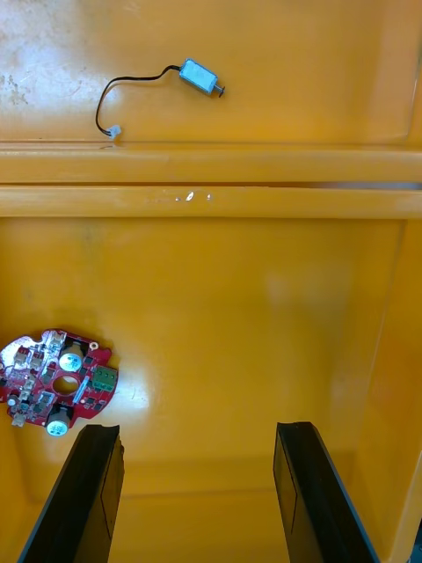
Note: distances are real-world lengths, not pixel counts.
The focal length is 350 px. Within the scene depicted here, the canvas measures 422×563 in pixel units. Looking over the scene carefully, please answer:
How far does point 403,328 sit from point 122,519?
0.29 meters

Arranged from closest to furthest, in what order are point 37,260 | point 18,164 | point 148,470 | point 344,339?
point 18,164, point 37,260, point 344,339, point 148,470

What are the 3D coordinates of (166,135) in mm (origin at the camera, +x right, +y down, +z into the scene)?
(-23, -86, 217)

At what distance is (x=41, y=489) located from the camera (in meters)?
0.31

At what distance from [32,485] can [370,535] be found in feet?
0.99

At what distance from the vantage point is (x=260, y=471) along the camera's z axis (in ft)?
1.04

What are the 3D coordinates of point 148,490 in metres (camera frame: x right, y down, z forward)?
(-0.050, 0.201, 0.317)

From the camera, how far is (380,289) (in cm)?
26.4

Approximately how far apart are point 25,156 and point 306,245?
0.602ft

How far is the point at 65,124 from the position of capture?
0.21 meters

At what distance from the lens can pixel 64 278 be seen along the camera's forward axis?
0.802 feet

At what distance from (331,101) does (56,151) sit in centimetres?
16.8

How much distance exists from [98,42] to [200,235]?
0.425 feet

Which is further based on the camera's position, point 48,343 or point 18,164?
point 48,343

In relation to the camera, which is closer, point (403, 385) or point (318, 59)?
point (318, 59)

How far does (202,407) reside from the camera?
0.29 meters

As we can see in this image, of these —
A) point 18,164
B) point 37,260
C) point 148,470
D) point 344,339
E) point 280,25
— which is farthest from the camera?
point 148,470

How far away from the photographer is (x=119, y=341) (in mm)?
264

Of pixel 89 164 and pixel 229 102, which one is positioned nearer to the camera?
pixel 89 164

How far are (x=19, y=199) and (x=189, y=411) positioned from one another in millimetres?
212

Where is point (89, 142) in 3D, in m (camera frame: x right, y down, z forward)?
(-0.071, -0.082, 0.216)

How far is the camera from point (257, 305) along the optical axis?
0.857 feet

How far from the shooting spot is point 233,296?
0.26 meters
